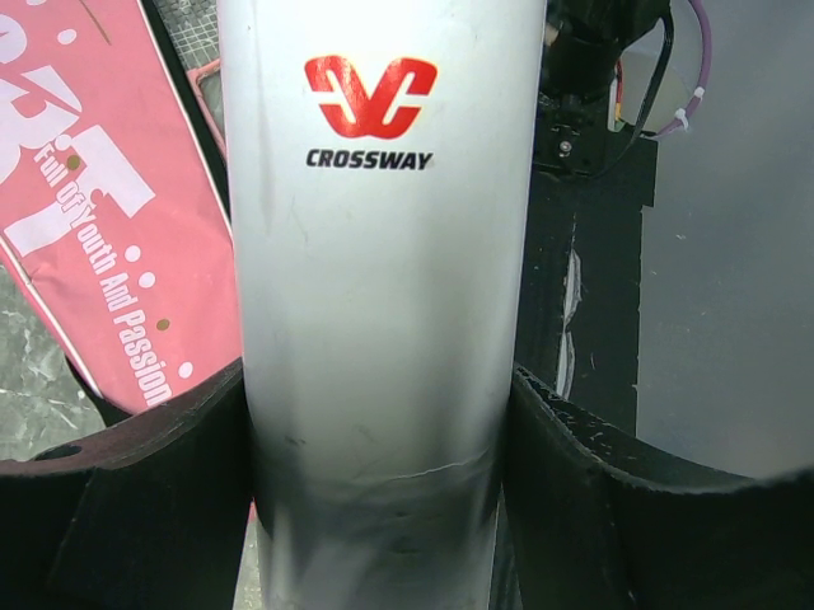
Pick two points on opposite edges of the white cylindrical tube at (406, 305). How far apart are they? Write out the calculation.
Real size ≈ 5.6 cm
Edges: (241, 305), (517, 305)
Size in the image = 517 − 241 = 276 px
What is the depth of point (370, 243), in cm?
8.4
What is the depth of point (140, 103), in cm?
38.3
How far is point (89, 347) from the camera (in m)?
0.31
